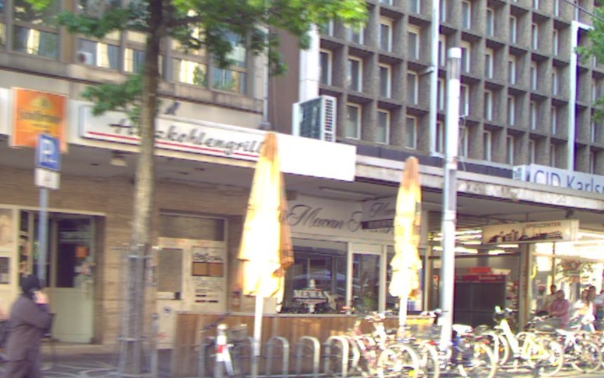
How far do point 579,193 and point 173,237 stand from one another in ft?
31.1

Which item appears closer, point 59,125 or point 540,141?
point 59,125

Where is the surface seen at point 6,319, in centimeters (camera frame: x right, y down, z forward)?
(-296, 123, 703)

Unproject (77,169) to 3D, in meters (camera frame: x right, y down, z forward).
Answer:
(-4.03, -0.37, 13.08)

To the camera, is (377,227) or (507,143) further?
(507,143)

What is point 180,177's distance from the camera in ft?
47.6

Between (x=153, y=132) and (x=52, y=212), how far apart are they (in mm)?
3890

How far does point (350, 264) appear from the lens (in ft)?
61.4

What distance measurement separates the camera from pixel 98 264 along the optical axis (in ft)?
43.7

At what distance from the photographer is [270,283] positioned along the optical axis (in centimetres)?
1061

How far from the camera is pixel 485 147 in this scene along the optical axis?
828 inches

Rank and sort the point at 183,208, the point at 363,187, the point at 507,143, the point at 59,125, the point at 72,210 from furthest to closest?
the point at 507,143 > the point at 363,187 > the point at 183,208 > the point at 72,210 > the point at 59,125

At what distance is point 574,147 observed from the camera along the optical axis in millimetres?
23315

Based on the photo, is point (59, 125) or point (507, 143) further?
point (507, 143)

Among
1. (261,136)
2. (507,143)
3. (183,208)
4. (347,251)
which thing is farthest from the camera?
(507,143)

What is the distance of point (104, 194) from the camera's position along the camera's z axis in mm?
13412

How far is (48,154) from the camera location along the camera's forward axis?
9.61 metres

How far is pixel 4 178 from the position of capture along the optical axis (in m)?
12.3

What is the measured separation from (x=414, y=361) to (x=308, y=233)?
583 cm

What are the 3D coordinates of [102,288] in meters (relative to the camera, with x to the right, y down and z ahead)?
(-3.66, 1.73, 13.22)

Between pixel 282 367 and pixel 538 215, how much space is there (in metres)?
9.69

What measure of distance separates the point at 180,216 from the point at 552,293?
430 inches

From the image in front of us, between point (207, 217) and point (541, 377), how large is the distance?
6.97 m
